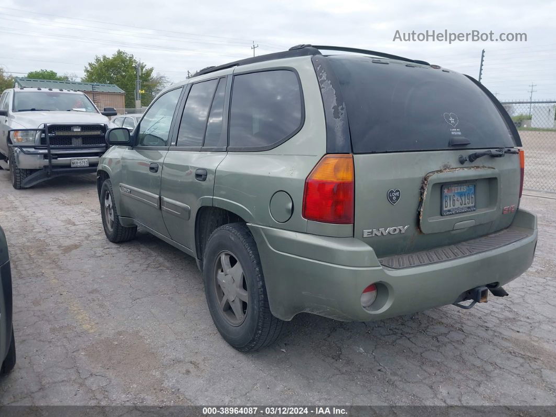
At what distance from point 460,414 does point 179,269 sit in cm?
303

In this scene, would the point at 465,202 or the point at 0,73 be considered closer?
the point at 465,202

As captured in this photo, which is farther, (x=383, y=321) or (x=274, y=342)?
(x=383, y=321)

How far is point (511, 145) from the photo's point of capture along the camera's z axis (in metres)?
3.19

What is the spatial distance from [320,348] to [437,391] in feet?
2.65

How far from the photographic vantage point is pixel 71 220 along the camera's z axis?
695cm

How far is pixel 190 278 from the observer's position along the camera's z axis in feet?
14.6

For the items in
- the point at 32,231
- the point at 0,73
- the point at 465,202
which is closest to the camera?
the point at 465,202

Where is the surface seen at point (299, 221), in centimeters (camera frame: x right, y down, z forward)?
(12, 7, 249)

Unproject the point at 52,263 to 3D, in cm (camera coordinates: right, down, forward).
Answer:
(-240, 58, 488)

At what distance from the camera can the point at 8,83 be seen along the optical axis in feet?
219

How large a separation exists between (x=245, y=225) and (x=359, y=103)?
1061 millimetres

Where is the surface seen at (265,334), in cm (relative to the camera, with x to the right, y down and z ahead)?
(-8, 78, 285)

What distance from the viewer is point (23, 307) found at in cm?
376

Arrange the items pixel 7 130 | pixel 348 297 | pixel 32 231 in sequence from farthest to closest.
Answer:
pixel 7 130 > pixel 32 231 > pixel 348 297

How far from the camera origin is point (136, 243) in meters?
5.61

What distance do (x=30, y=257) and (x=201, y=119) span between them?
9.41ft

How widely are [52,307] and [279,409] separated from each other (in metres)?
2.27

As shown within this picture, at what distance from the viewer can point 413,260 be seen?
258 centimetres

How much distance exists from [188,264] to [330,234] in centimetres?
275

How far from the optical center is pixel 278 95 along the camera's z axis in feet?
9.50

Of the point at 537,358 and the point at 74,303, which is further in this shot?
the point at 74,303

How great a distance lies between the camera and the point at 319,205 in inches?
95.1
